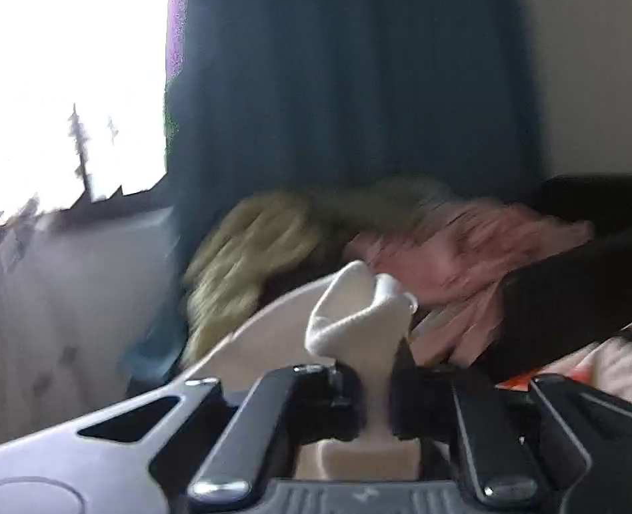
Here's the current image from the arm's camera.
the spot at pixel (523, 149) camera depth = 178.5 cm.
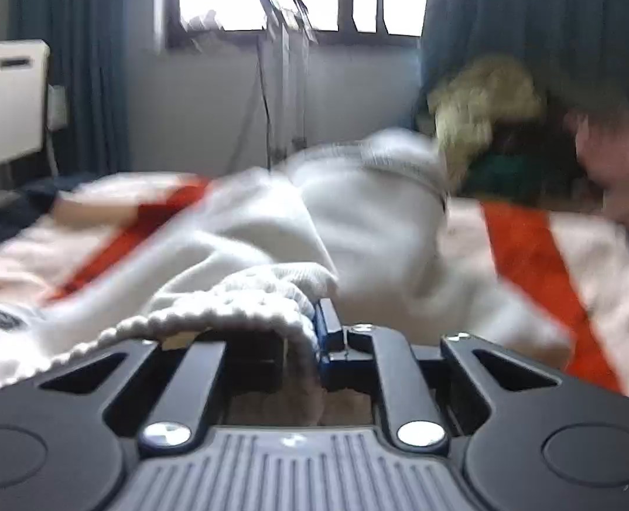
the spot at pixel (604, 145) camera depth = 103.2 cm.
